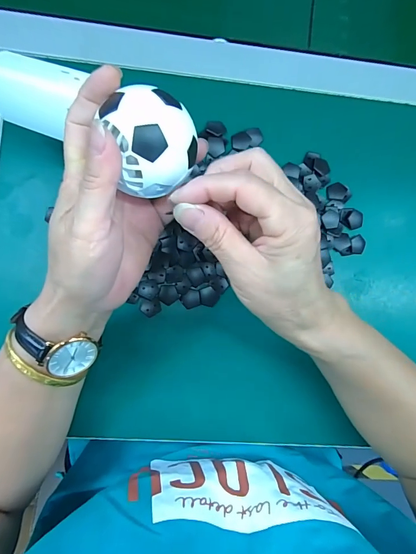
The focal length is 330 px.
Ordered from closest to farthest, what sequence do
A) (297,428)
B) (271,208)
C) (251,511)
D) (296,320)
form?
(271,208), (296,320), (251,511), (297,428)

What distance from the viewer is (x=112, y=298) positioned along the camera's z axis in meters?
0.226

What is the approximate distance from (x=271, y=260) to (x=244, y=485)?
168 mm

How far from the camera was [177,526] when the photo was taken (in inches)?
7.74

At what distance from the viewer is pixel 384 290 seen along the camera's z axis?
0.331m

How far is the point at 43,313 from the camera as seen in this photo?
211 mm

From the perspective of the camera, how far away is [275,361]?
0.311 m

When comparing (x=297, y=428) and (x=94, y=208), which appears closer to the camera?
(x=94, y=208)

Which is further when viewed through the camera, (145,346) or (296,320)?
(145,346)

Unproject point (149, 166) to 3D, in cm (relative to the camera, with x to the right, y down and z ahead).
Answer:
(-3.3, -6.3, 19.0)

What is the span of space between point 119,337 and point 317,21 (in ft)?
1.238

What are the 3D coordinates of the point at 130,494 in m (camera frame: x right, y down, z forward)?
(-0.051, 0.143, 0.219)

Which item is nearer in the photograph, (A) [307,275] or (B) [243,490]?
(A) [307,275]

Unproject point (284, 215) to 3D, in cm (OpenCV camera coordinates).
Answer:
(4.1, -3.3, 17.8)

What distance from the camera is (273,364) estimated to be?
0.312 meters

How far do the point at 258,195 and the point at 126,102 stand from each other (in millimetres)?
88

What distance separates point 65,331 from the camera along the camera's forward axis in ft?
0.717

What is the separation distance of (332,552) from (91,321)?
20.2 cm

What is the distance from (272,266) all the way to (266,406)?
0.180 m

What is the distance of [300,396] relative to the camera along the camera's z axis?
11.96 inches

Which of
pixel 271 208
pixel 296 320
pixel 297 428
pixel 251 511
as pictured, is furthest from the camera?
pixel 297 428

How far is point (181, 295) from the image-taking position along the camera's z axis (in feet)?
1.025

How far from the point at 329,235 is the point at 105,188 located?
225 millimetres
